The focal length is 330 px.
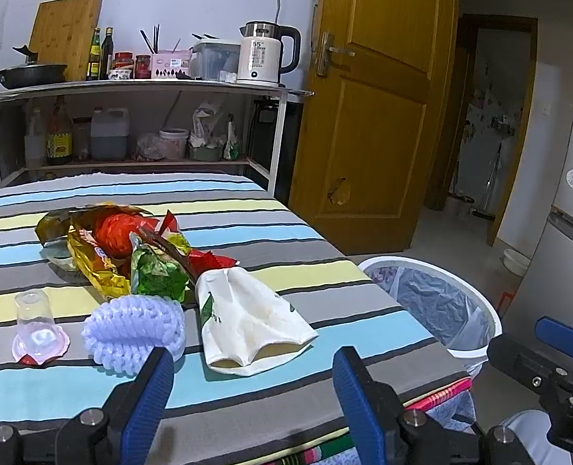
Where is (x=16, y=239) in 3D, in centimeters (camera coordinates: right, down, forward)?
(-32.9, -0.2, 29.8)

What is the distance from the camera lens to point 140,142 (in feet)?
3.937

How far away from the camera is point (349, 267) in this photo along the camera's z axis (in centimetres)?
37.7

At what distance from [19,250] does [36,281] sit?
0.081 meters

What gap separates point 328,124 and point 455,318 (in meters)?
0.956

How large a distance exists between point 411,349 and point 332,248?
0.188 m

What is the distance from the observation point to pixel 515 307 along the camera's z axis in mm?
653

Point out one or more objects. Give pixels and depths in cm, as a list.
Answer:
- white paper bag [250,322]: 23.4 cm

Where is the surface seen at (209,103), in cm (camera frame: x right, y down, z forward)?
(-28.2, -50.7, 116.3)

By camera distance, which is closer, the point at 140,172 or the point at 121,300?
the point at 121,300

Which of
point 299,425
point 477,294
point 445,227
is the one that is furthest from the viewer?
point 445,227

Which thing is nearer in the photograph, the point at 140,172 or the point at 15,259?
the point at 15,259

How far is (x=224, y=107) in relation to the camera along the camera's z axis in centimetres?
133.9

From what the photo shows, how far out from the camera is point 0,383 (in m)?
0.134

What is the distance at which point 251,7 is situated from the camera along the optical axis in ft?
4.095

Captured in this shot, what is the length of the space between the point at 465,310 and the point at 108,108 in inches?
55.20

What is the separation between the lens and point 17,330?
0.538 feet

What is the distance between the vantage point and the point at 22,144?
95.7 centimetres
